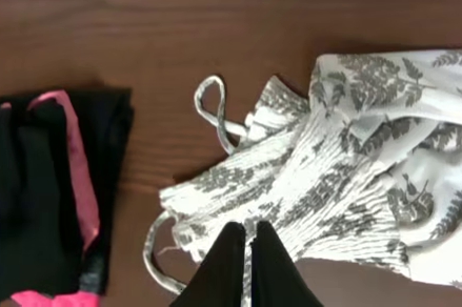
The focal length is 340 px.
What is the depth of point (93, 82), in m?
0.42
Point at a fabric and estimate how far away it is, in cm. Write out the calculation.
Position in the image: (407, 179)
Edge pixels: (368, 55), (368, 264)
Apparent span = 264 - 55 = 209 px
True span ~ 17.9 cm
Distance = focal length * true span / apparent span = 340 * 17.9 / 209 = 29.1 cm
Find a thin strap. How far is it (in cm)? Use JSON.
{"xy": [225, 127], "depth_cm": 36.2}
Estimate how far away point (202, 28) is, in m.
0.41
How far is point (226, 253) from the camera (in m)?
0.07
